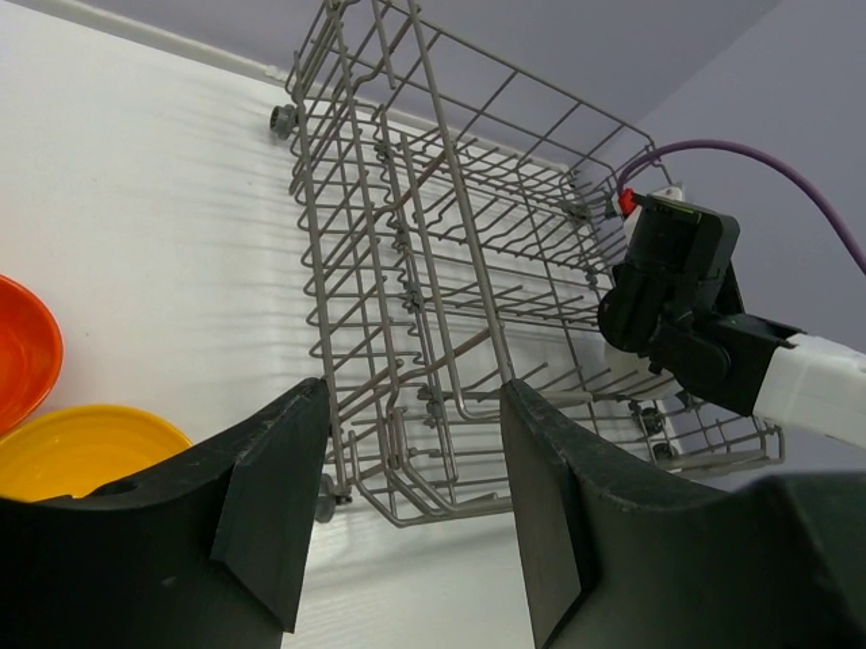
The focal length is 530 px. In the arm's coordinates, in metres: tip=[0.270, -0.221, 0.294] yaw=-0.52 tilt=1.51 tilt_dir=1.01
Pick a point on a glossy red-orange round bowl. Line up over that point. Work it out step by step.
Glossy red-orange round bowl: at (31, 344)
Going straight down, the gripper lands at: (190, 564)
Error right in the image ≈ -0.125 m
Error up in the image ≈ 0.099 m
Image right, in the arm's axes = (cos(yaw), sin(yaw)) = (cos(-0.52), sin(-0.52)) = (0.868, -0.497)
Image up, in the arm's axes = (-sin(yaw), cos(yaw)) = (0.497, 0.868)
Move = error right * image right + error up * image up = -0.125 * (0.868, -0.497) + 0.099 * (0.497, 0.868) = (-0.059, 0.148) m
Goal = tip + move = (0.270, -0.221) + (-0.059, 0.148) = (0.211, -0.073) m
Length of the move = sqrt((-0.059)^2 + 0.148^2) = 0.159 m
Lined up already (within 0.02 m)? 0.159 >= 0.02, so no
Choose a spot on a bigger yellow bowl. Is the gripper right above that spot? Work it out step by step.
Bigger yellow bowl: at (68, 452)
Going straight down, the gripper lands at: (190, 564)
Error right in the image ≈ -0.087 m
Error up in the image ≈ 0.043 m
Image right, in the arm's axes = (cos(yaw), sin(yaw)) = (cos(-0.52), sin(-0.52)) = (0.868, -0.497)
Image up, in the arm's axes = (-sin(yaw), cos(yaw)) = (0.497, 0.868)
Move = error right * image right + error up * image up = -0.087 * (0.868, -0.497) + 0.043 * (0.497, 0.868) = (-0.054, 0.081) m
Goal = tip + move = (0.270, -0.221) + (-0.054, 0.081) = (0.216, -0.140) m
Length of the move = sqrt((-0.054)^2 + 0.081^2) = 0.097 m
Lined up (within 0.02 m)? 0.097 >= 0.02, so no
